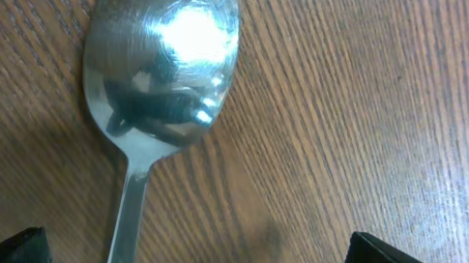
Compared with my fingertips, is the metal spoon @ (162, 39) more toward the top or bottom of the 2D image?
Top
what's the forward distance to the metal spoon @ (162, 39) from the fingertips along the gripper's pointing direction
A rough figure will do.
Around 2 centimeters
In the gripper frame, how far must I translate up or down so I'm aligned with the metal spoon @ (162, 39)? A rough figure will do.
Up: 6 centimeters
